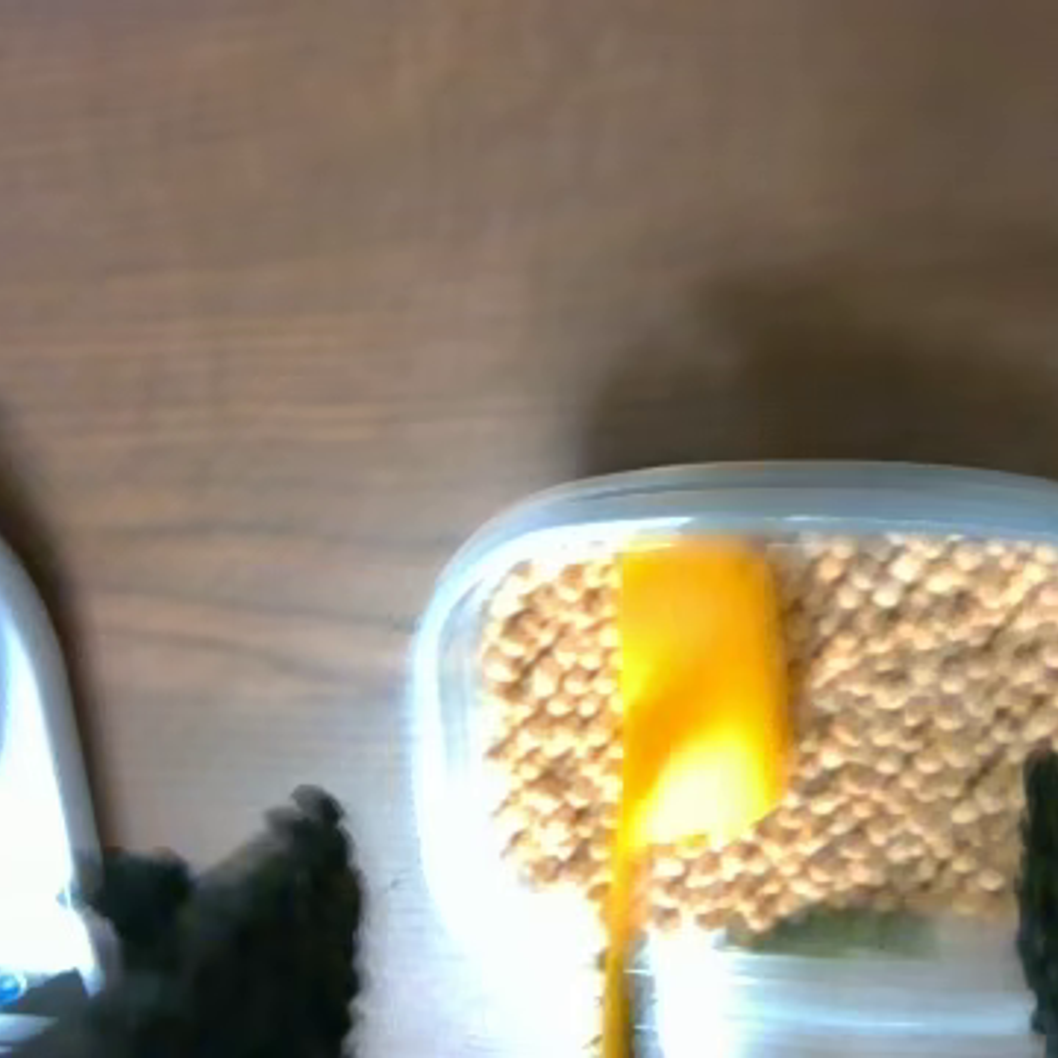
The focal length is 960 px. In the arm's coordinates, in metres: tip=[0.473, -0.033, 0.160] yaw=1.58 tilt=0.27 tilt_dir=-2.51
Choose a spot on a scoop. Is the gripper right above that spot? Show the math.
Scoop: pixel (700, 612)
Going straight down, the gripper lands at: (744, 595)
Gap right in the picture ≈ -0.008 m
Gap up in the picture ≈ -0.003 m
Picture right, in the arm's axes = (cos(yaw), sin(yaw)) = (cos(1.58), sin(1.58)) = (-0.009, 1.000)
Picture up, in the arm's axes = (-sin(yaw), cos(yaw)) = (-1.000, -0.009)
Move = gap right * picture right + gap up * picture up = -0.008 * (-0.009, 1.000) + (-0.003) * (-1.000, -0.009) = (0.003, -0.008) m
Goal = tip + move = (0.473, -0.033) + (0.003, -0.008) = (0.476, -0.041) m
Length of the move = sqrt(0.003^2 + (-0.008)^2) = 0.009 m
Lined up (within 0.02 m)? 0.009 < 0.02, so yes
